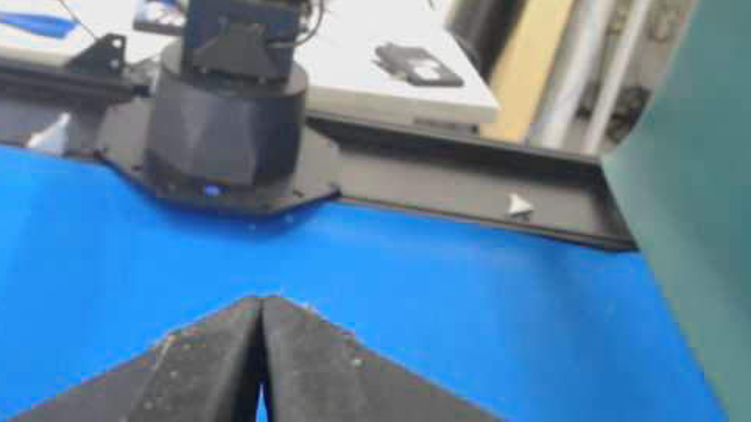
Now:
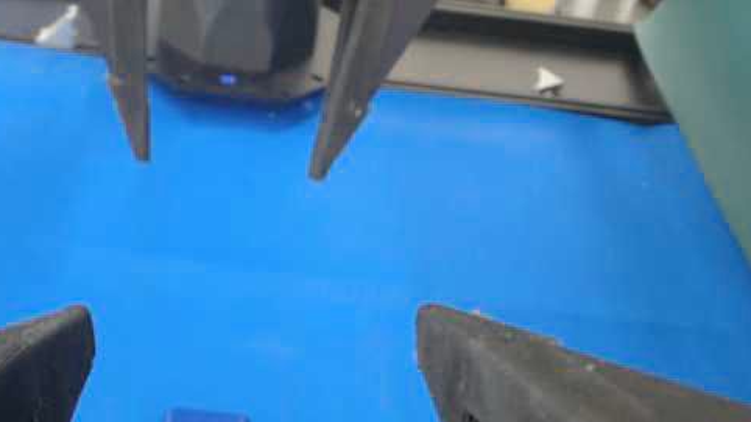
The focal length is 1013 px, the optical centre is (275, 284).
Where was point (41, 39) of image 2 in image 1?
[32, 144]
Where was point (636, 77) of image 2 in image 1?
[603, 207]
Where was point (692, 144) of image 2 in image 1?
[656, 272]
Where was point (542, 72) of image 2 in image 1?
[514, 198]
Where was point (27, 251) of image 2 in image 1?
[8, 348]
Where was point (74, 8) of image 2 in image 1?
[65, 116]
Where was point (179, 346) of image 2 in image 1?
out of view
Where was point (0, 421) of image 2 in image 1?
on the gripper
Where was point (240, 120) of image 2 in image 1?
[222, 230]
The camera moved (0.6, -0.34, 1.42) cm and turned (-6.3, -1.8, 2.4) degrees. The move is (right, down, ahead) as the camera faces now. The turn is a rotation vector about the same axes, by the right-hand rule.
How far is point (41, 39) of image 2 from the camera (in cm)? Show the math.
In image 1: (32, 144)
Lens distortion: small
With the camera's turn undone = (32, 144) rotated by (6.3, 1.8, -2.4) degrees = (53, 40)
Parallax in x = 53 - 41 = 12 px
Pixels from centre = 53 - 275 = -222 px
Depth = (focal length * move right - pixels from centre * move ahead) / parallax = (1013 * 0.6 - (-222) * 1.42) / 12 = (607.8 - (-315.24)) / 12 = 923.04 / 12 = 76.9 cm
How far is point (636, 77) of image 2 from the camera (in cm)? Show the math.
In image 1: (603, 207)
Lens distortion: small
With the camera's turn undone = (603, 207) rotated by (6.3, 1.8, -2.4) degrees = (638, 77)
Parallax in x = 638 - 636 = 2 px, too small to triangulate
Estimated depth: about 89.1 cm
